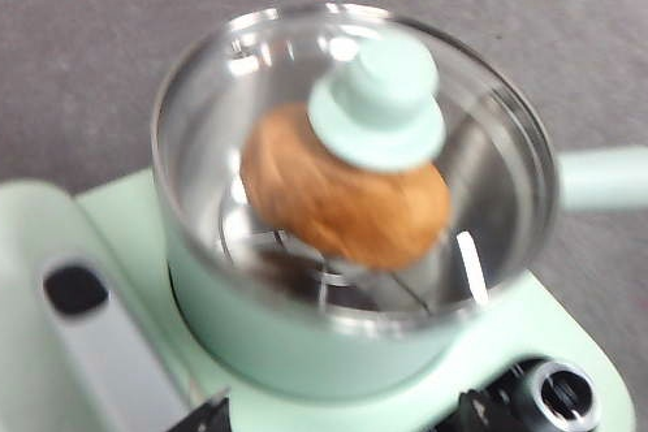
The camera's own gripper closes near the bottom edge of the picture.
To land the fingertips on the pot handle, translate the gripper 126 mm to the right, 12 mm up and 179 mm forward.
